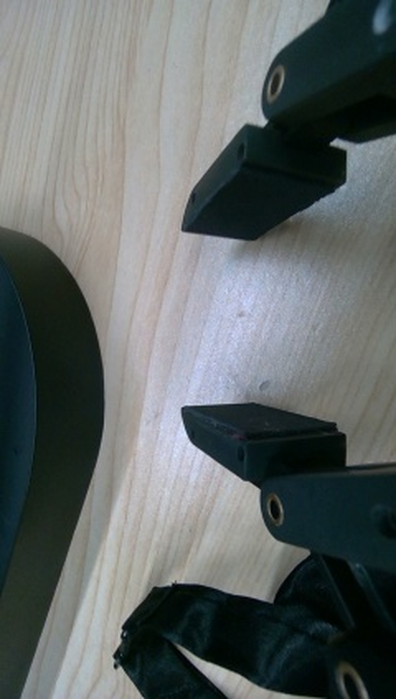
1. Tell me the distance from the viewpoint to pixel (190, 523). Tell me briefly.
4.7 in, roughly.
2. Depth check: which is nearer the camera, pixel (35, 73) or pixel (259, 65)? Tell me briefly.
It's pixel (259, 65).
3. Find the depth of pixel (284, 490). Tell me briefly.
It's about 2.4 in away.
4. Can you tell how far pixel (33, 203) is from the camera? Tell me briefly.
I'd say 6.3 in.
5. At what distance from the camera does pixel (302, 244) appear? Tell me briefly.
Estimated at 4.0 in.
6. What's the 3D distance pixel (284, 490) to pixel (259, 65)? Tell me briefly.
~4.8 in
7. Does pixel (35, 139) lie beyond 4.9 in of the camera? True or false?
true
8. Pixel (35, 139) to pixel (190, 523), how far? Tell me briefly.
They're about 6.8 in apart.
